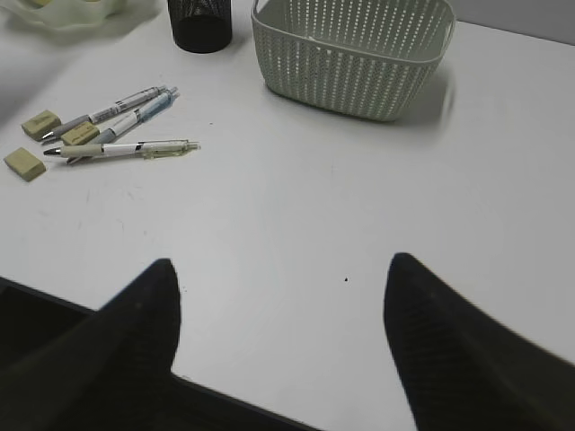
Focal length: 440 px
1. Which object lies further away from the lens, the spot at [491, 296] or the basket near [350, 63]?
The basket near [350, 63].
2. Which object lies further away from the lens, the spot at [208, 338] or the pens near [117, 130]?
The pens near [117, 130].
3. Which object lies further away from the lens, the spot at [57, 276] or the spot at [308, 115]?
The spot at [308, 115].
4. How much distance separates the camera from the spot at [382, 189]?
Looks like 43.5cm.
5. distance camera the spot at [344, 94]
46.9cm or so.
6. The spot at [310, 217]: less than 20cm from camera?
Nope.
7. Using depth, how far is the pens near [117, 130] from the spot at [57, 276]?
Somewhere around 16.3cm.
